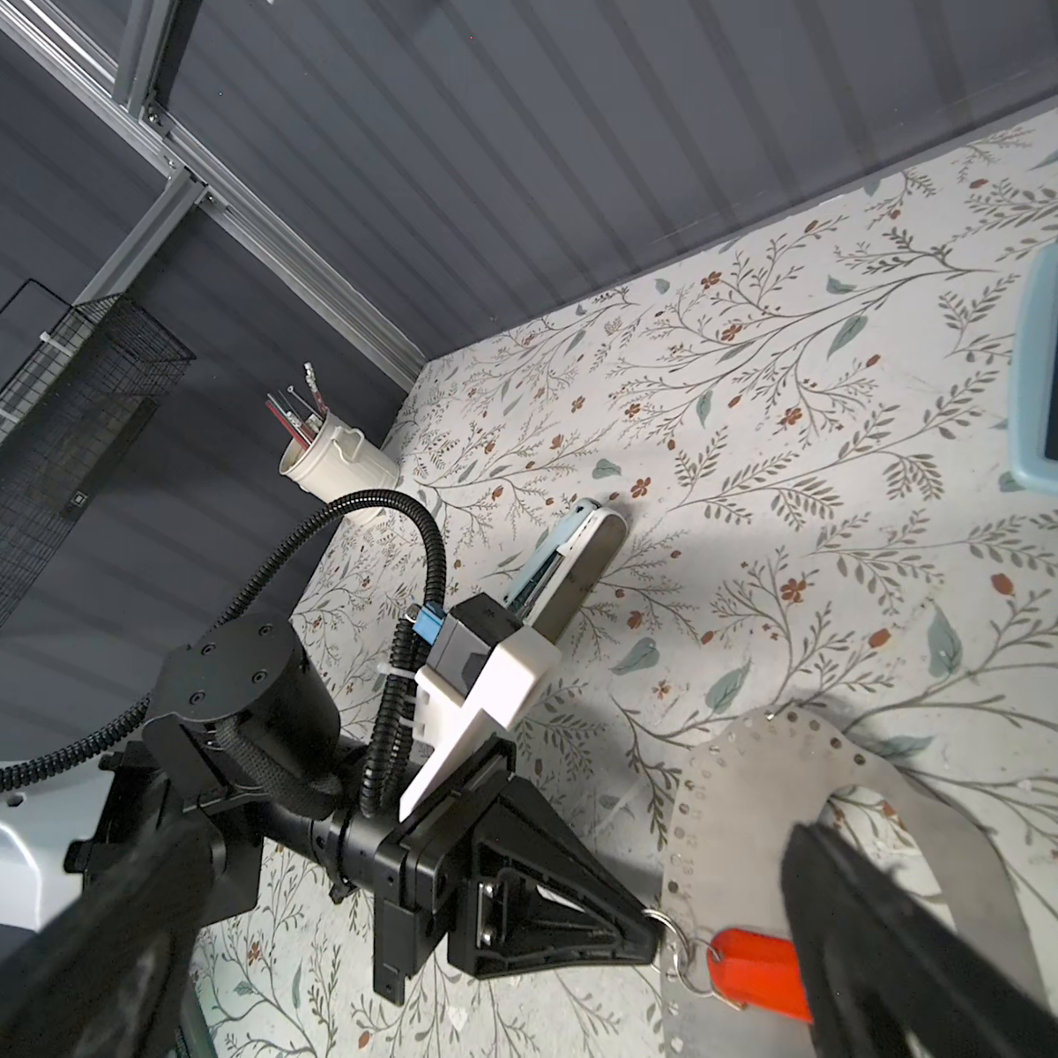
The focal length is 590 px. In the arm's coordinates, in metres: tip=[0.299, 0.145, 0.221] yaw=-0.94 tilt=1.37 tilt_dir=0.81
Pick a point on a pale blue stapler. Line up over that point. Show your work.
Pale blue stapler: pixel (573, 557)
Spot straight below the gripper: (899, 1039)
Error right in the picture ≈ -0.082 m
Error up in the picture ≈ 0.243 m
Picture right, in the arm's axes = (cos(yaw), sin(yaw)) = (cos(-0.94), sin(-0.94)) = (0.590, -0.808)
Picture up, in the arm's axes = (-sin(yaw), cos(yaw)) = (0.808, 0.590)
Move = error right × picture right + error up × picture up = -0.082 × (0.590, -0.808) + 0.243 × (0.808, 0.590) = (0.148, 0.210) m
New position = tip + move = (0.299, 0.145) + (0.148, 0.210) = (0.447, 0.355) m
Distance to move = √(0.148² + 0.210²) = 0.257 m
Lined up to begin with (within 0.02 m)? 0.257 ≥ 0.02, so no
